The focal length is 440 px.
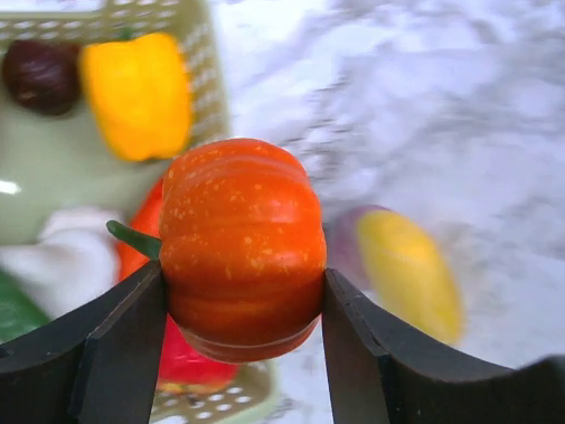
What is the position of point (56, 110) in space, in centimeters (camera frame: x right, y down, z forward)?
(-15.1, -6.8, 28.6)

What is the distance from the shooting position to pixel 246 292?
124 millimetres

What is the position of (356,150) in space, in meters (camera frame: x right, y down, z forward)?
(0.072, -0.060, 0.438)

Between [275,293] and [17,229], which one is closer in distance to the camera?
[275,293]

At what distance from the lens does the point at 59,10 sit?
0.880ft

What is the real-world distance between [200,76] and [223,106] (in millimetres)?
34

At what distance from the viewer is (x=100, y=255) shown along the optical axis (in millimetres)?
273

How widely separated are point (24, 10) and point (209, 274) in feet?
0.767

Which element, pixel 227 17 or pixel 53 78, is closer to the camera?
pixel 53 78

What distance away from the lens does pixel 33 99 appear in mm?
276

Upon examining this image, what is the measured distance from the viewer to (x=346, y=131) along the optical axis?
17.05 inches

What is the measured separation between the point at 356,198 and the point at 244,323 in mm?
325

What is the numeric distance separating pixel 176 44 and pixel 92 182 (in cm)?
11.8

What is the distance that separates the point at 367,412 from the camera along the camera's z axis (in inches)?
3.15

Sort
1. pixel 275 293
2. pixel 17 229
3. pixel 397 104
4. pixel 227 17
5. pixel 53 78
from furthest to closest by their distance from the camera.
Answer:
pixel 397 104
pixel 227 17
pixel 17 229
pixel 53 78
pixel 275 293

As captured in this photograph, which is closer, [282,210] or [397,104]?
[282,210]

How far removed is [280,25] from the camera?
40.2 cm

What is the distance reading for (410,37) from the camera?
475 mm

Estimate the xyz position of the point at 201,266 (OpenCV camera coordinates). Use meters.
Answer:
(-0.023, 0.016, 0.124)

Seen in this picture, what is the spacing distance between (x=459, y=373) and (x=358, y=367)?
2.6 cm

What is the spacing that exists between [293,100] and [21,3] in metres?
0.226

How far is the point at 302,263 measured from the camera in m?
0.129

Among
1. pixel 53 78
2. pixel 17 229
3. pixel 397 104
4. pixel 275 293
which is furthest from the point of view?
pixel 397 104
